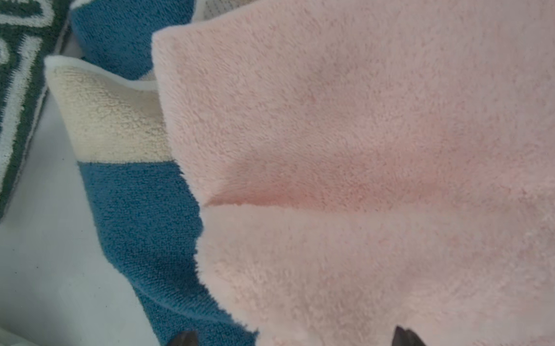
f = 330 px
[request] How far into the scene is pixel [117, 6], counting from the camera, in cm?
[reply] 18.3 centimeters
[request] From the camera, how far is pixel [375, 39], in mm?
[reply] 143 millimeters
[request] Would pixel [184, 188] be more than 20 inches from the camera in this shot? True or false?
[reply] false
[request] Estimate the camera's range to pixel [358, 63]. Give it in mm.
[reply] 145 millimeters
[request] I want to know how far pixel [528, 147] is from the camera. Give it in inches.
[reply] 5.5 inches
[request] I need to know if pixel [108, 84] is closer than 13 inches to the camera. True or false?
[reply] true
